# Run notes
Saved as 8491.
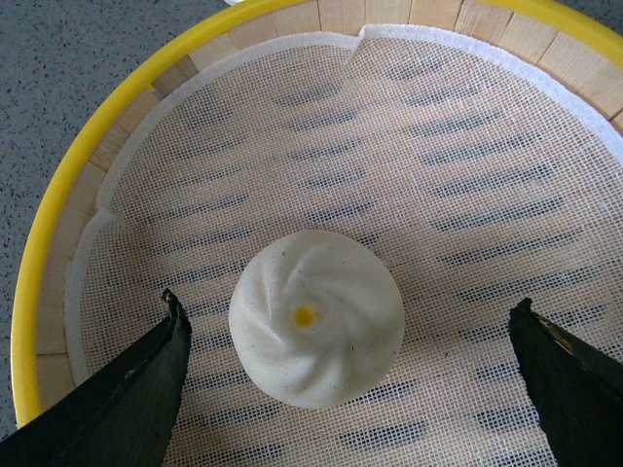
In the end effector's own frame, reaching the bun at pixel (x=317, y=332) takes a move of 7 millimeters left, 7 millimeters down and 4 millimeters forward.
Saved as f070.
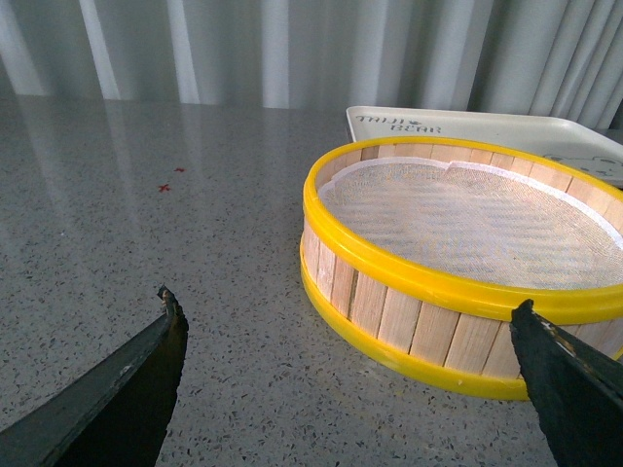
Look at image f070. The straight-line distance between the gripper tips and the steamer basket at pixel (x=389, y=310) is 103 millimeters.
